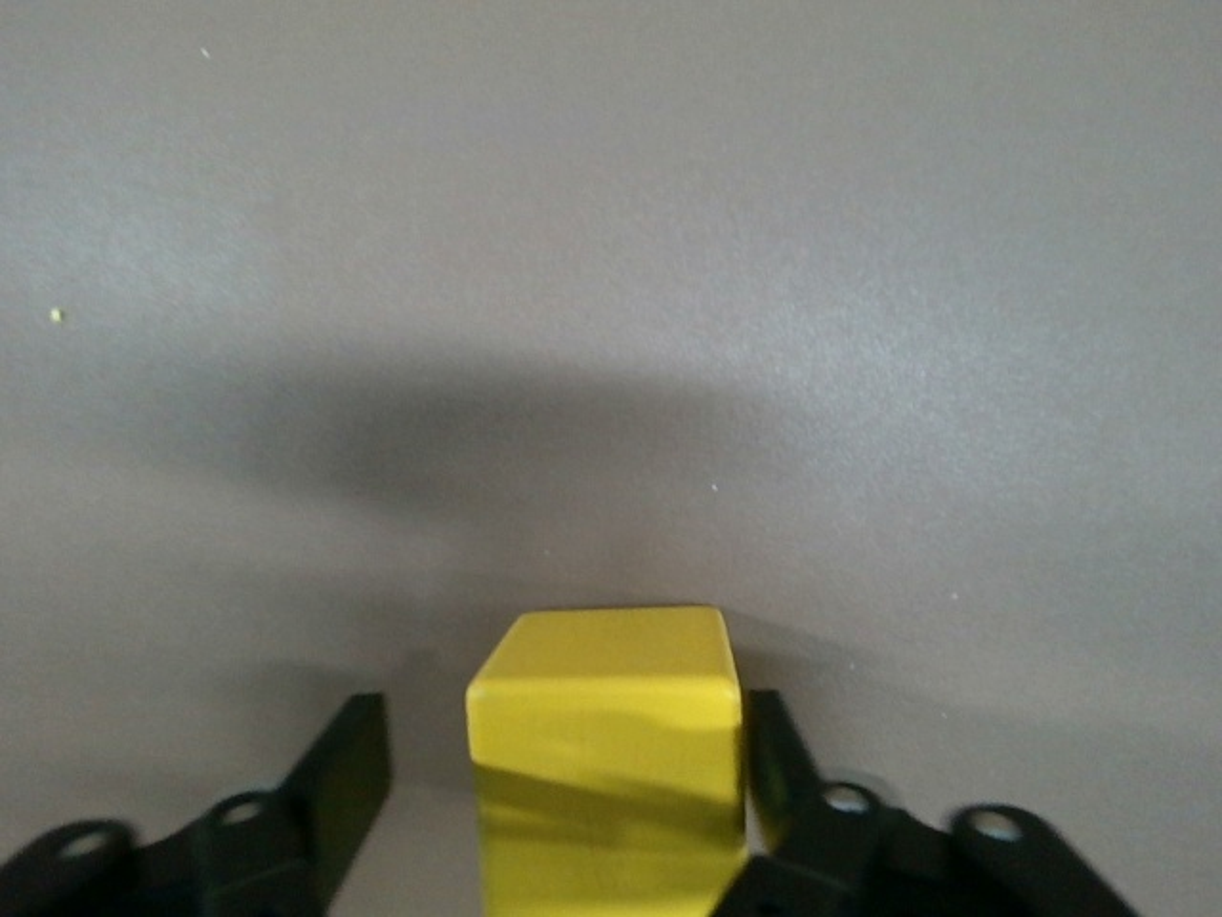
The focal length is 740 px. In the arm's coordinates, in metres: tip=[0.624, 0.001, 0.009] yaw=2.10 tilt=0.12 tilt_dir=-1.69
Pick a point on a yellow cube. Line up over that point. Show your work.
Yellow cube: at (604, 715)
Spot straight below the gripper: (567, 730)
Gap right in the image ~ 0.011 m
Gap up in the image ~ 0.015 m
Image right, in the arm's axes = (cos(yaw), sin(yaw)) = (cos(2.10), sin(2.10)) = (-0.505, 0.863)
Image up, in the arm's axes = (-sin(yaw), cos(yaw)) = (-0.863, -0.505)
Move = gap right * image right + gap up * image up = 0.011 * (-0.505, 0.863) + 0.015 * (-0.863, -0.505) = (-0.018, 0.002) m
Target = tip + move = (0.624, 0.001) + (-0.018, 0.002) = (0.606, 0.003) m
Length of the move = sqrt((-0.018)**2 + 0.002**2) = 0.018 m
Lined up already (within 0.02 m)? 0.018 < 0.02, so yes
